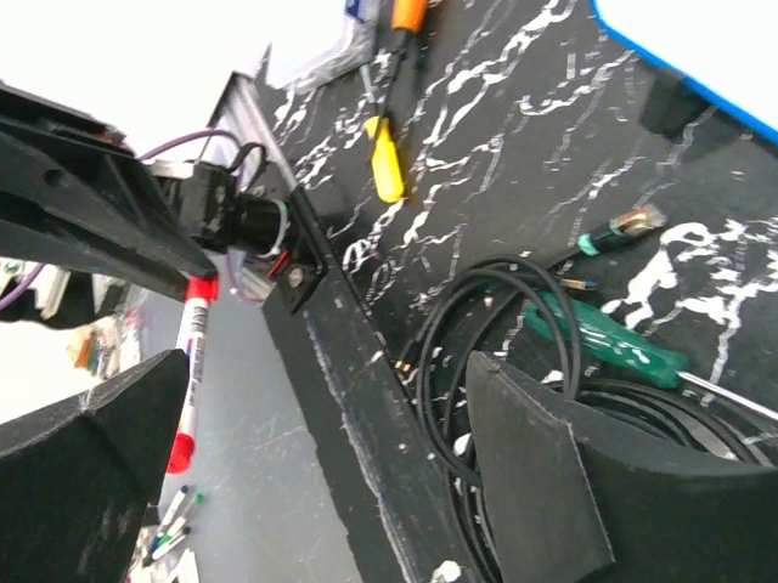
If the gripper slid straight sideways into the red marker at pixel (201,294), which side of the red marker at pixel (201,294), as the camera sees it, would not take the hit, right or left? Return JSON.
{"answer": "left"}
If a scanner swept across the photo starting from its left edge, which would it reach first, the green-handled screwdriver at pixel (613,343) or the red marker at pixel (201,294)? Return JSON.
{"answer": "the red marker"}
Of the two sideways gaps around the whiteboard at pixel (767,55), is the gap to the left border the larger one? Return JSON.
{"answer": "yes"}
